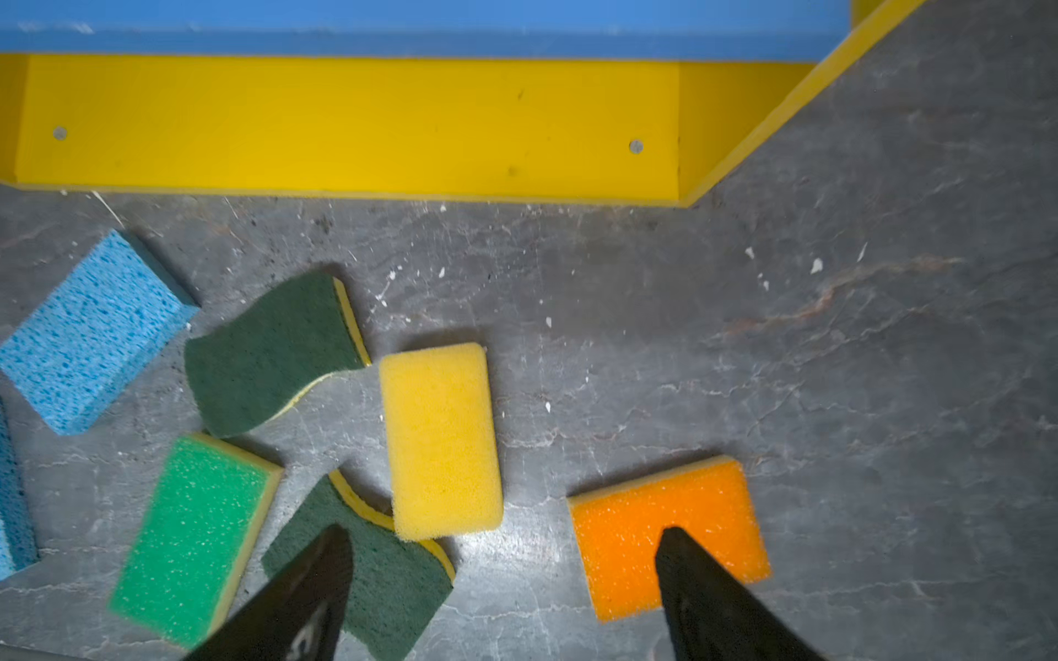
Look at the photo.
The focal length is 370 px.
The distance from the camera to the dark green wavy sponge near column 402, row 572 is 24 cm.
The depth of the thick yellow sponge near column 435, row 382 is 24 cm.
The camera is separated from the orange-topped sponge near column 696, row 497 by 24 cm.
Side to side, the width of the thick yellow sponge near column 435, row 382 is about 7 cm.
